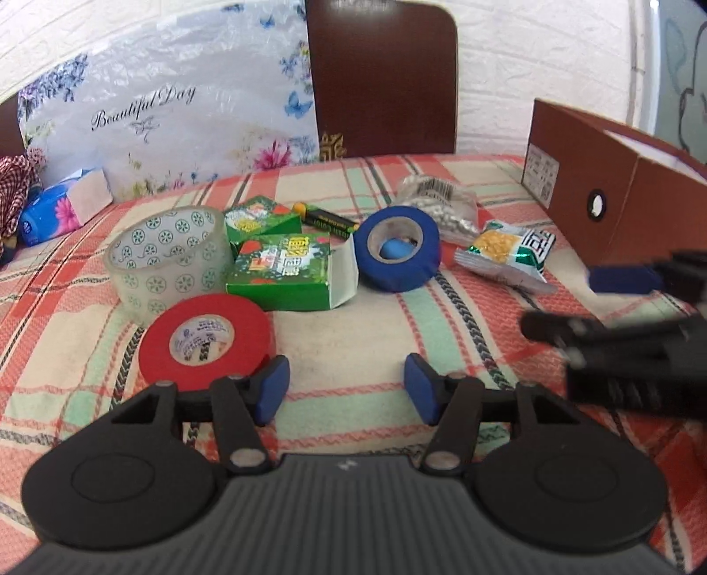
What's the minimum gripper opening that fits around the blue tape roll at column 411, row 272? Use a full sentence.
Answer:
A grasp on the blue tape roll at column 411, row 272 requires a jaw opening of about 5.3 centimetres.
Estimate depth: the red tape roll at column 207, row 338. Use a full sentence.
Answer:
The red tape roll at column 207, row 338 appears at a camera distance of 15.4 centimetres.
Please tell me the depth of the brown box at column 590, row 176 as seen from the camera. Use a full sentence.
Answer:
The brown box at column 590, row 176 lies at roughly 19.8 centimetres from the camera.
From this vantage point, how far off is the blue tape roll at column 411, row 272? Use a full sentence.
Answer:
The blue tape roll at column 411, row 272 sits 19.2 centimetres from the camera.
